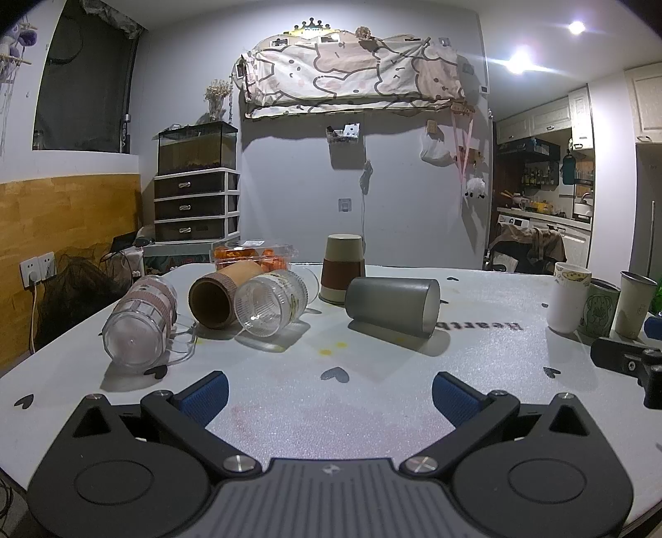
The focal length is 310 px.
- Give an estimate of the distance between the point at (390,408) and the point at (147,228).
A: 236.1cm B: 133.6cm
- B
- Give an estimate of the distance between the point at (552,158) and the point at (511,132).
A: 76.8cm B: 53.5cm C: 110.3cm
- B
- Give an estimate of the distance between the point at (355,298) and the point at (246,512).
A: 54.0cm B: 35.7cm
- B
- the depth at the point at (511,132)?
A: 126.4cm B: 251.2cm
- B
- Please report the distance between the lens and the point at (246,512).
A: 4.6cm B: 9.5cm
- A
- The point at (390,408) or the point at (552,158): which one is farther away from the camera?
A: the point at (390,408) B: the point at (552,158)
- B
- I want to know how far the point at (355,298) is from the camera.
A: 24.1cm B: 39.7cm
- B
